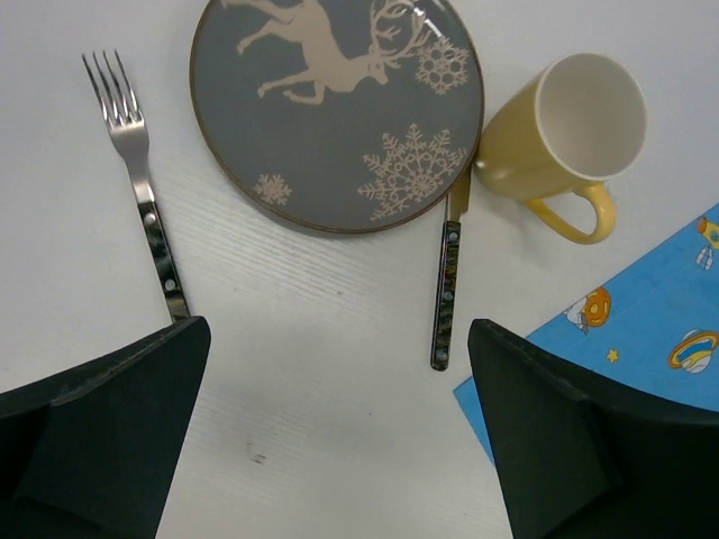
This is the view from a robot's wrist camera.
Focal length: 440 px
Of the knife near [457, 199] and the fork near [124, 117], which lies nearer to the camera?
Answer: Should be the fork.
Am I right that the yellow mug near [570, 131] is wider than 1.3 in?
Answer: Yes.
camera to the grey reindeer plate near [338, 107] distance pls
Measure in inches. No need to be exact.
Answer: The camera is 13 in from the grey reindeer plate near [338, 107].
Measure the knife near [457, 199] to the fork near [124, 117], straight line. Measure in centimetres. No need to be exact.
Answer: Roughly 25 cm.
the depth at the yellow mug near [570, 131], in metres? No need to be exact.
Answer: 0.30 m or so.
